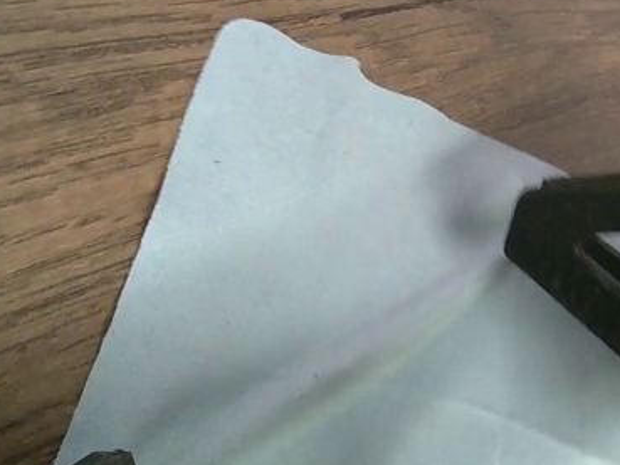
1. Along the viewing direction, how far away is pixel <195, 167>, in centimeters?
12.8 centimeters
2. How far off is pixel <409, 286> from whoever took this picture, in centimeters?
14.1 centimeters
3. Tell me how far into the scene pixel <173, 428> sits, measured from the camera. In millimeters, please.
110 millimeters
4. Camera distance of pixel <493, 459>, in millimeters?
136 millimeters
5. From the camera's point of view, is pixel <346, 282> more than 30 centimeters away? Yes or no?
no
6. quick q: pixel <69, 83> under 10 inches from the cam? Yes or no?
yes
